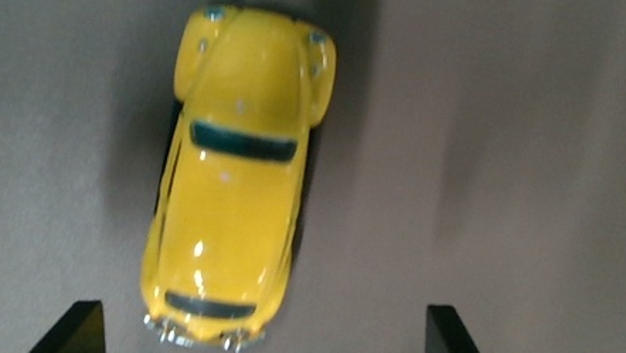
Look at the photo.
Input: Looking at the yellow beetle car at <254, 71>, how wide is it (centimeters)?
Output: I'd estimate 4.1 cm.
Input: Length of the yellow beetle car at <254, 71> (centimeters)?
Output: I'd guess 10.0 cm.
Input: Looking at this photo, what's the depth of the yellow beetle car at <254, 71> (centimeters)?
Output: Approximately 15.3 cm.
